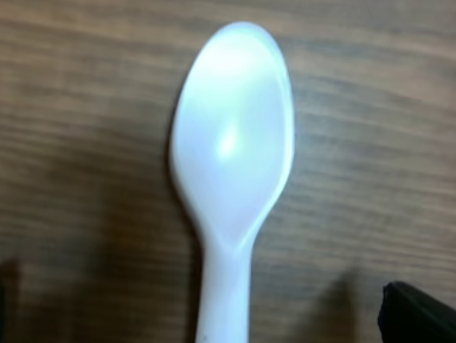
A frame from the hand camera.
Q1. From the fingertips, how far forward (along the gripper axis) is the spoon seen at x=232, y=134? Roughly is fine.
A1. 28 mm

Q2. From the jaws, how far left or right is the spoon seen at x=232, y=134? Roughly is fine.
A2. right by 11 mm

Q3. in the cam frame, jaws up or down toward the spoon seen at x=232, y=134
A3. up

